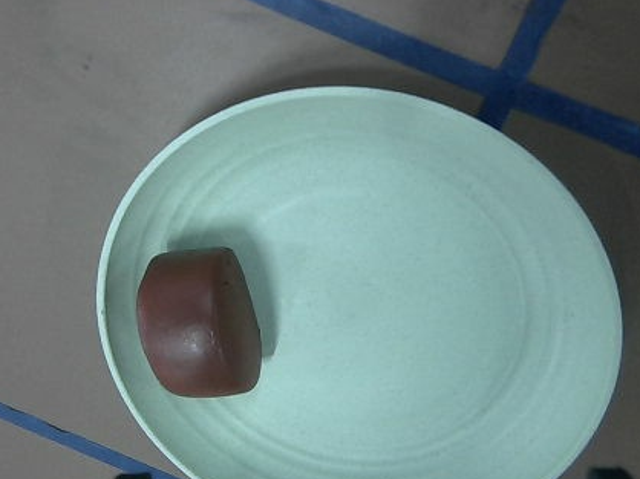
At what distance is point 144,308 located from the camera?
0.265 m

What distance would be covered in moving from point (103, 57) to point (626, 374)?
0.790 feet

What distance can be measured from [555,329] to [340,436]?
106 mm

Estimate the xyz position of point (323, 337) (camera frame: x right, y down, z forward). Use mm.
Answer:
(2, 41, 298)

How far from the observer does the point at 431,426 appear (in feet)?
1.007

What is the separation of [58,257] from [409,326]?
6.02 inches

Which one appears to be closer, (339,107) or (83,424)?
(339,107)

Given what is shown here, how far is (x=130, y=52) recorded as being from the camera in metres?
0.264

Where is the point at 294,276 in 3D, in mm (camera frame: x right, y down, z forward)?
(-10, 15, 289)

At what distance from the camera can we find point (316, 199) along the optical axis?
0.898 feet

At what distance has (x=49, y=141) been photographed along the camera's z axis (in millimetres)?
284

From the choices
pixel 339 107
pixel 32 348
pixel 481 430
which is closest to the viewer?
pixel 339 107

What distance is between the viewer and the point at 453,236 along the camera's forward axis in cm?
27.1

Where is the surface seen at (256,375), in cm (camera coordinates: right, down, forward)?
(-2.6, 5.6, 29.0)

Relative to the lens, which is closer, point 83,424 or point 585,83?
point 585,83

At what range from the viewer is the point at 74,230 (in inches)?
11.77

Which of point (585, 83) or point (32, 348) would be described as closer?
point (585, 83)

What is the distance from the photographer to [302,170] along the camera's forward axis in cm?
26.9

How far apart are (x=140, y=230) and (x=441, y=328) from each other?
127mm

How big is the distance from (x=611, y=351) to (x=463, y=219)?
71 millimetres

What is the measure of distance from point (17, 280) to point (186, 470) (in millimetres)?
112

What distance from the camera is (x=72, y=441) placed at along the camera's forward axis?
34.8 cm

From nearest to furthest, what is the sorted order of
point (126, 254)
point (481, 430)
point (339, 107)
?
1. point (339, 107)
2. point (126, 254)
3. point (481, 430)
